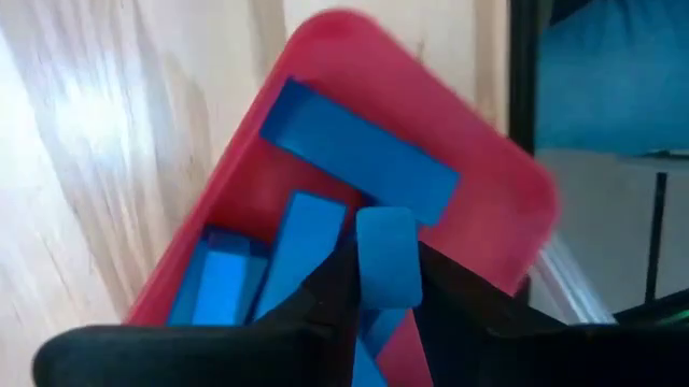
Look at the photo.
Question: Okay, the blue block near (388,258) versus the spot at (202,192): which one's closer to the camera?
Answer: blue block near (388,258)

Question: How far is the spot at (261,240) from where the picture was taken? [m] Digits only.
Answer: 0.168

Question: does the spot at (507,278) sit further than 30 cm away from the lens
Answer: No.

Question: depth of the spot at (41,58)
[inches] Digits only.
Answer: 5.2

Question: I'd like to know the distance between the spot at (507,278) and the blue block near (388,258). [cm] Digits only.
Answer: 9.4

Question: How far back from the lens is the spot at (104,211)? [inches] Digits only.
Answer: 5.9

